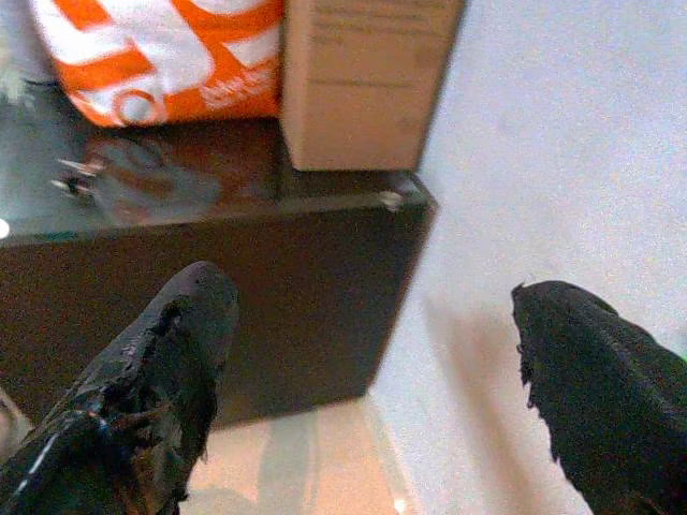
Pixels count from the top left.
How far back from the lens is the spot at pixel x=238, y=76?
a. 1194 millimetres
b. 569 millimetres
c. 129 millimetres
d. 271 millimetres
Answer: b
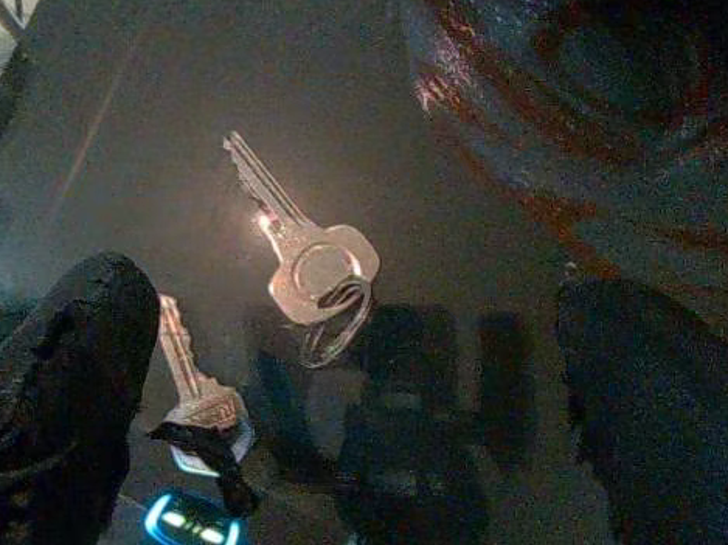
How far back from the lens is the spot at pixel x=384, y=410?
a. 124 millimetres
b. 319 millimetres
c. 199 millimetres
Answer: c
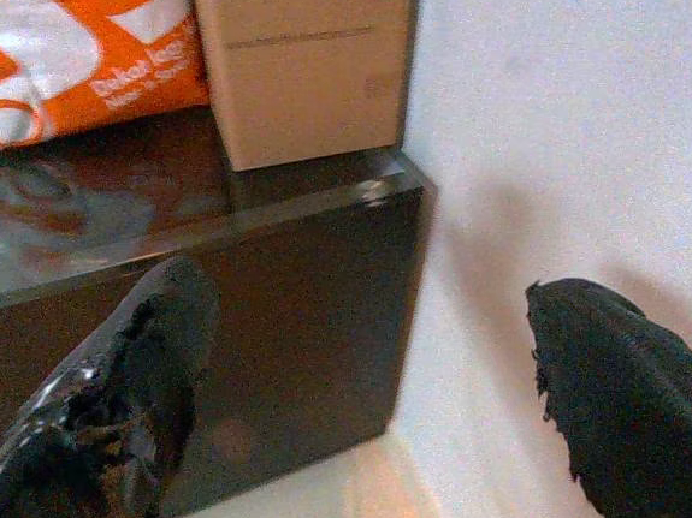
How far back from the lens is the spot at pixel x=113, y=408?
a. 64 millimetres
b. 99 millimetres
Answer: a
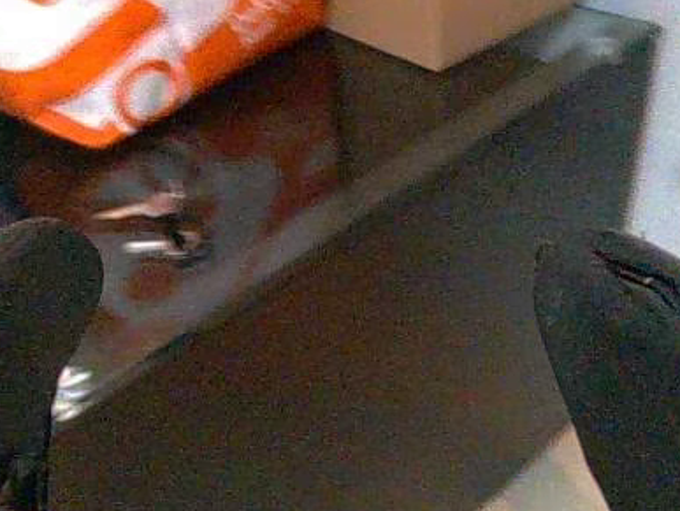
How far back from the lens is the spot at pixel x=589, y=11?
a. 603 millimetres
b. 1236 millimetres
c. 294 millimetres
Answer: a
